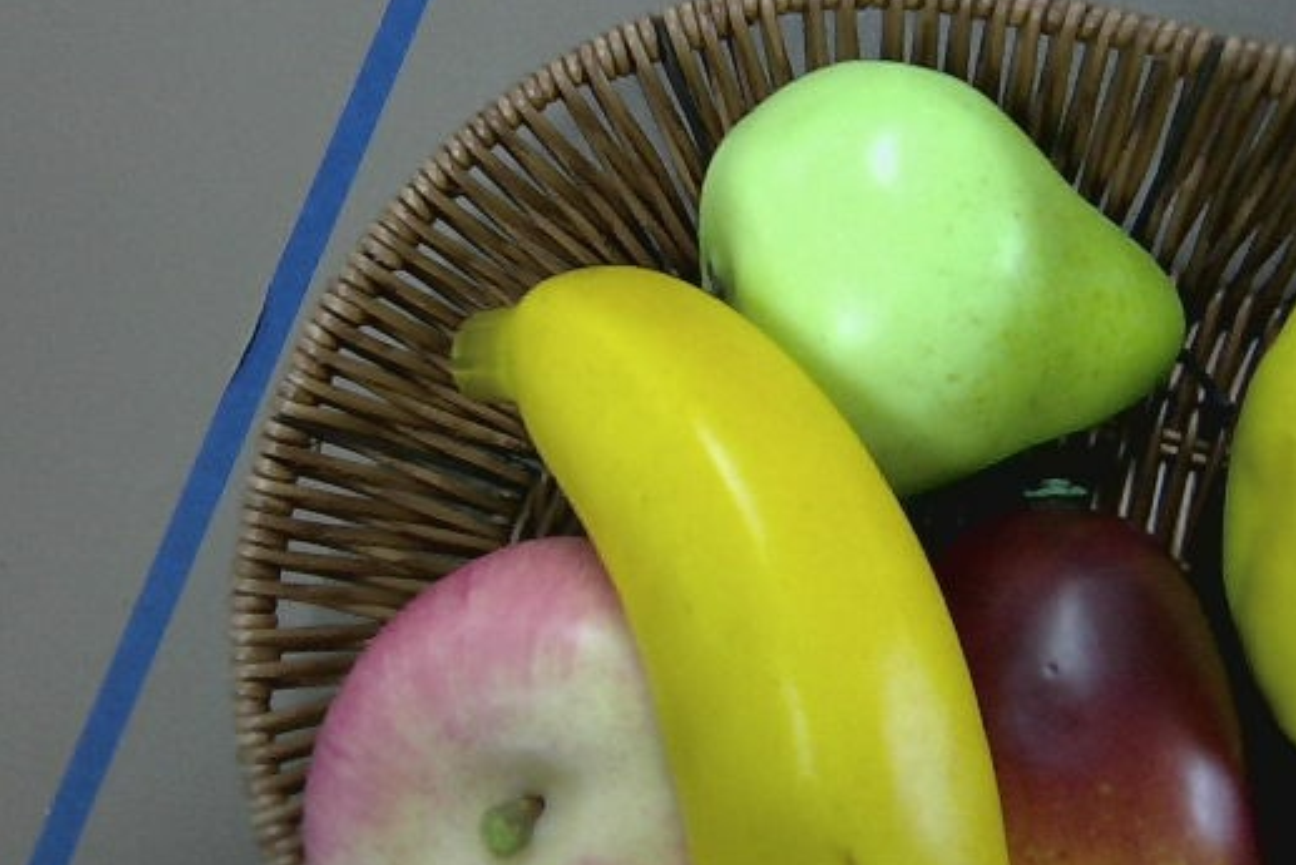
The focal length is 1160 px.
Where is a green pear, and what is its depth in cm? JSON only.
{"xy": [916, 277], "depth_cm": 18.0}
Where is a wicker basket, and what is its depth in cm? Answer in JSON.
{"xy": [419, 450], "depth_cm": 24.4}
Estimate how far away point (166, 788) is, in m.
0.27
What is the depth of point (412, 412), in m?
0.24
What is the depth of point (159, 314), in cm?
28.6
